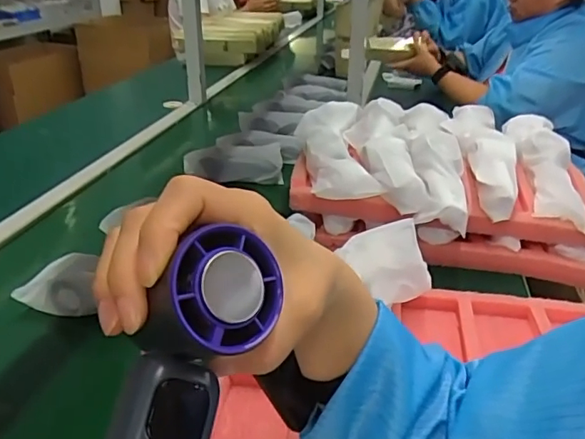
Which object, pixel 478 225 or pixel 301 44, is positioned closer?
pixel 478 225

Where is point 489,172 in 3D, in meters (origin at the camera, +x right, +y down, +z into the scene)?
(0.261, -0.062, 0.682)

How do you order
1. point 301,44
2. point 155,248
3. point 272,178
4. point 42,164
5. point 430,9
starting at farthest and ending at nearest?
point 301,44, point 430,9, point 42,164, point 272,178, point 155,248

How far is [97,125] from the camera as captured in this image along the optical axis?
123.3 cm

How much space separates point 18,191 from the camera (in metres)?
1.042

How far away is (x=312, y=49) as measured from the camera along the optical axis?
2.383 m

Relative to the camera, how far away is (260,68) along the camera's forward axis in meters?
1.807

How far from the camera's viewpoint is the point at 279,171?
94.3 cm

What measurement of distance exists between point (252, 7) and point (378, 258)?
1.853m

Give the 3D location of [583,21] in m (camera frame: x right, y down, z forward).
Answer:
(0.686, -0.467, 1.193)

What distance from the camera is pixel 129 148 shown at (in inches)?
40.43

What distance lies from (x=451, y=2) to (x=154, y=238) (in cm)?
193.4

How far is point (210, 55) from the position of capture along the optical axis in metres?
1.669

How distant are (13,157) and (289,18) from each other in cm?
157.3

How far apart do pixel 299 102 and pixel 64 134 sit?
0.525m

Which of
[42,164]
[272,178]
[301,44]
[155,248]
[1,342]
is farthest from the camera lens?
[301,44]

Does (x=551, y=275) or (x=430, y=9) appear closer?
(x=551, y=275)

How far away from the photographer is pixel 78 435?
1.574ft

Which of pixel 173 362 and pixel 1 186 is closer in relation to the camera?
pixel 173 362

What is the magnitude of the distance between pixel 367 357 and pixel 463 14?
5.991ft

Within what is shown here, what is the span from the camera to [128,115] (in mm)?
1352

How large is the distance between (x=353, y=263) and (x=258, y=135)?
21.45 inches

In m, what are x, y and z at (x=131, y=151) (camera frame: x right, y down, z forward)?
(-0.309, -0.131, 1.012)
